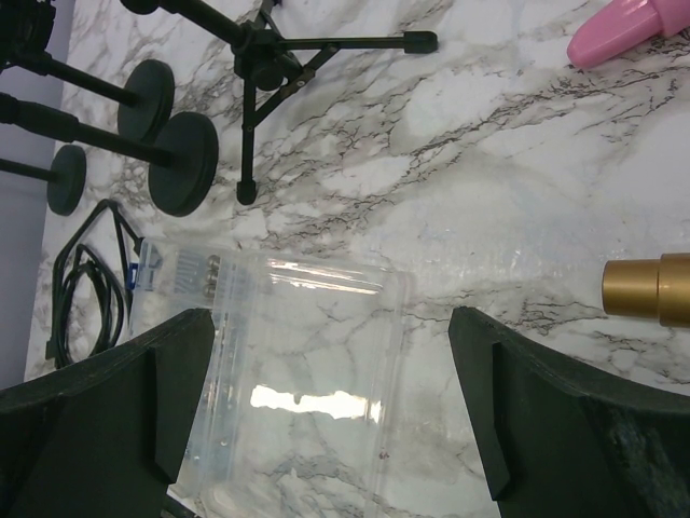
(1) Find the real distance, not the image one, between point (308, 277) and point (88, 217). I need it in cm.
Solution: 41.6 centimetres
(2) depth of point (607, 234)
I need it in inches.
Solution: 8.1 inches
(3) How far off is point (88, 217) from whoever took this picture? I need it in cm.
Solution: 57.3 centimetres
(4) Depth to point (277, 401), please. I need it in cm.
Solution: 32.9 centimetres
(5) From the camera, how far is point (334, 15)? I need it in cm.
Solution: 33.7 centimetres
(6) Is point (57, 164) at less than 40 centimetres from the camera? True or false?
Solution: false
